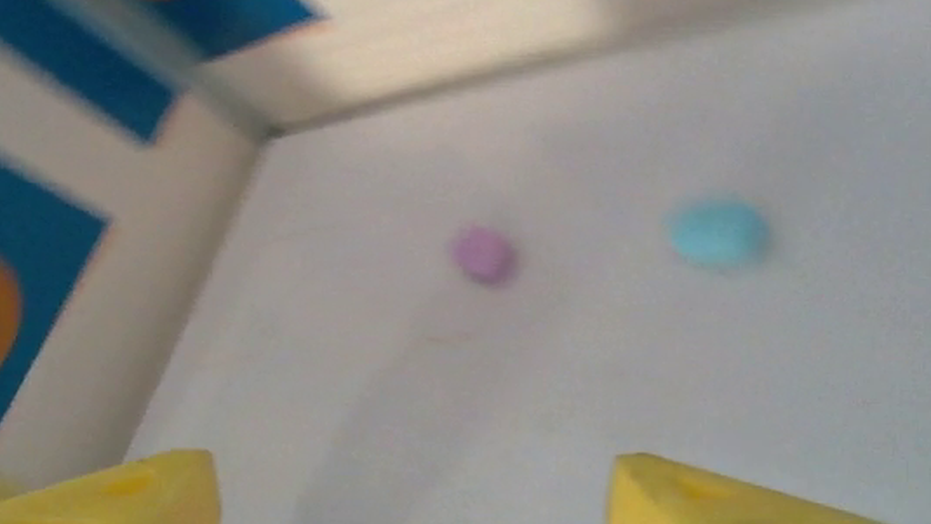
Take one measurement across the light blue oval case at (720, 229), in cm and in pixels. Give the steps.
True span ~ 4.6 cm
Edges: (720, 201), (720, 268)
Span in pixels = 268 - 201 = 67 px
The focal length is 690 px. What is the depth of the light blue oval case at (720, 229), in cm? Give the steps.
Depth = focal length * true span / span in pixels = 690 * 4.6 / 67 = 47.4 cm
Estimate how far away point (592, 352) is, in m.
0.490
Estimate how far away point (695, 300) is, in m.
0.461
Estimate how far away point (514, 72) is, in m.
0.740
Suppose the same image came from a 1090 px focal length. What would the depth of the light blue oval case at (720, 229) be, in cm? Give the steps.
Depth = focal length * true span / span in pixels = 1090 * 4.6 / 67 = 74.8 cm
